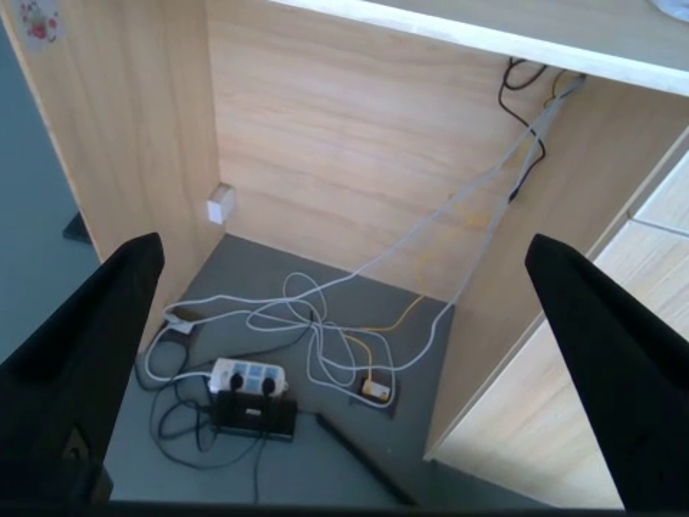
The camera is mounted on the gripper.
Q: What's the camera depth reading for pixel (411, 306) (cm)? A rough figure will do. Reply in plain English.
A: From the viewpoint of this photo, pixel (411, 306) is 133cm away.
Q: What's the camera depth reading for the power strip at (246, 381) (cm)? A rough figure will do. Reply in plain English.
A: From the viewpoint of this photo, the power strip at (246, 381) is 112cm away.
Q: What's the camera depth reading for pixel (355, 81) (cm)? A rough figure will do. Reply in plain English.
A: From the viewpoint of this photo, pixel (355, 81) is 98cm away.
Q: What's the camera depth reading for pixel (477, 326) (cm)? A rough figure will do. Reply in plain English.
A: From the viewpoint of this photo, pixel (477, 326) is 99cm away.
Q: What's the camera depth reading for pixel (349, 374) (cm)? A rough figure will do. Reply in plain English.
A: From the viewpoint of this photo, pixel (349, 374) is 119cm away.
